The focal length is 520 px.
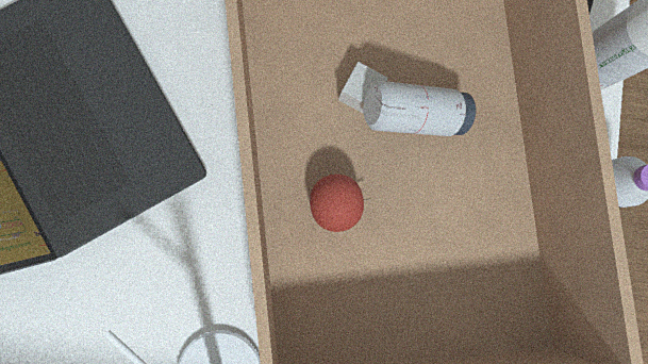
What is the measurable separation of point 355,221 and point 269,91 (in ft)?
0.735

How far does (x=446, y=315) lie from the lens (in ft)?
2.363

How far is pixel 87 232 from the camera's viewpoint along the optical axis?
68.9 cm

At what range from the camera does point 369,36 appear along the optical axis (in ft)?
2.488

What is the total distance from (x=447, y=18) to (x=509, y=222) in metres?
0.303

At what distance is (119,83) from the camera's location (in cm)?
71.5

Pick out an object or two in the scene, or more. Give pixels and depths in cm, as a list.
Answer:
- jar [418, 109]: 65.5 cm
- block [360, 86]: 70.1 cm

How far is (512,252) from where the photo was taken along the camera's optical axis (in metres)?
0.737

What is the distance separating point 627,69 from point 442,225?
295 millimetres

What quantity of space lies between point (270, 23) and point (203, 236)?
1.033 ft

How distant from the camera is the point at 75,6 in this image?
2.372 feet

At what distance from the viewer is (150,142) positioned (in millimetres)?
709

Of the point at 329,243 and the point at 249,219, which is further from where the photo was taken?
the point at 329,243

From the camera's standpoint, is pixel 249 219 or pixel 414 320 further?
pixel 414 320

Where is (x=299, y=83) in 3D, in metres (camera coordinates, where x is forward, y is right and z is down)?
(0.743, -0.035, -0.138)

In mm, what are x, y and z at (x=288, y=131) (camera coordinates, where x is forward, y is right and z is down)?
(734, -49, -70)

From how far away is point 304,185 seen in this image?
2.384 ft
